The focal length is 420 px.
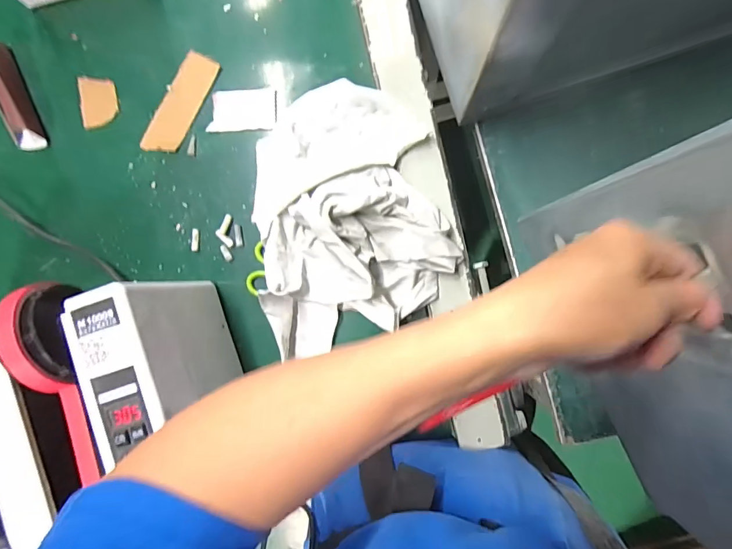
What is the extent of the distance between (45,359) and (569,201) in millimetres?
392

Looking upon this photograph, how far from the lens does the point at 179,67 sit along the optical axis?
0.454m

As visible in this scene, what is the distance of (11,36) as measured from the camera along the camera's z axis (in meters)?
0.478

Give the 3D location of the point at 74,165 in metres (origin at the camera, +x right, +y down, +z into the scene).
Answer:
(-0.325, -0.122, 0.469)

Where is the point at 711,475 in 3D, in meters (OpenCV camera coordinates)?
(0.226, 0.131, 0.274)

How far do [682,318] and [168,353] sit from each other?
1.371 feet

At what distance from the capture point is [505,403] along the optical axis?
0.416 meters

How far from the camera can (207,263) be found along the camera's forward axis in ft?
1.484

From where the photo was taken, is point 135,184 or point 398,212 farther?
point 135,184

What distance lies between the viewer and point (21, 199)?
18.12 inches

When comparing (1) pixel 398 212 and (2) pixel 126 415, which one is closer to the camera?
(2) pixel 126 415

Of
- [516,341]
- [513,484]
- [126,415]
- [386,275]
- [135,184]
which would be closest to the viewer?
[516,341]

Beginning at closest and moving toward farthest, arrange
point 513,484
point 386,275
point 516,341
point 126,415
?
point 516,341
point 126,415
point 513,484
point 386,275

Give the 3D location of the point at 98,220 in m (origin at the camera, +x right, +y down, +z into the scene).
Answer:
(-0.298, -0.060, 0.467)

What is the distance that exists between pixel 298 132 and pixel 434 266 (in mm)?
186

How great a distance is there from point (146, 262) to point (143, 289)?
5.9 centimetres

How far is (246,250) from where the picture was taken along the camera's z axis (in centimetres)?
45.1

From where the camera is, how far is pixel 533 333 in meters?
0.164

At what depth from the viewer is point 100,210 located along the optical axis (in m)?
0.468

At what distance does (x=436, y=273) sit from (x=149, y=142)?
1.109ft

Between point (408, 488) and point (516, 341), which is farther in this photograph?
point (408, 488)

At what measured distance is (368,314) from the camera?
0.401m

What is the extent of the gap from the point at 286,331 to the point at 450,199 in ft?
0.693
